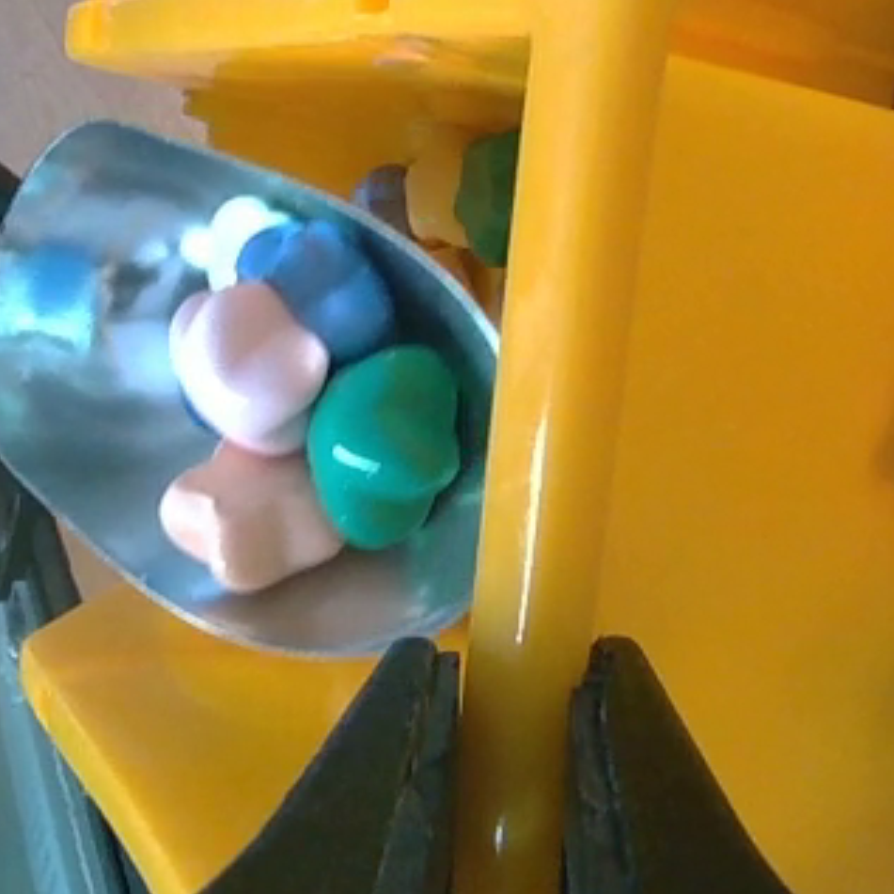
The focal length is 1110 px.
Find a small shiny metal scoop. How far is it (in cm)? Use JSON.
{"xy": [91, 272], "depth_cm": 17.5}
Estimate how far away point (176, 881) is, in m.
0.137
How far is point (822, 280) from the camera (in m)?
0.105
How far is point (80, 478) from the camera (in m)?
0.165
